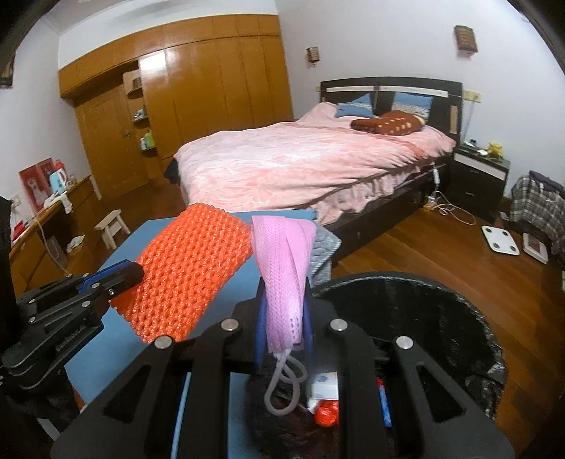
Say whether the surface at (x=225, y=144) is located less than 45 inches from the camera that shot this. (Y/N)
N.
At what distance from the camera does the pink mask seen at (x=282, y=257) appear in inches? Roughly is fine.
Somewhere near 5 inches.
Measure the straight-line distance from the pink mask seen at (x=282, y=257) to the surface at (x=386, y=124). (Unit: inches) Roughly is fine.
Approximately 63 inches.
The surface at (x=161, y=166) vs the bin seen at (x=423, y=317): how much deeper into the scene is the first in inches? Roughly is fine.
Roughly 96 inches farther from the camera.
From the surface at (x=332, y=141), how far is the bin seen at (x=423, y=317) in inches? Roughly is fine.
I get 42 inches.
Please compute the straight-line distance between the surface at (x=439, y=361) and the surface at (x=404, y=261). (Unit: inches) Roughly is fine.
It's about 33 inches.
Please determine whether the surface at (x=404, y=261) is closer to the camera than the surface at (x=386, y=124). (Y/N)
Y.
camera to the surface at (x=332, y=141) distance pls
(Unit: inches) Roughly is fine.
Close to 45 inches.
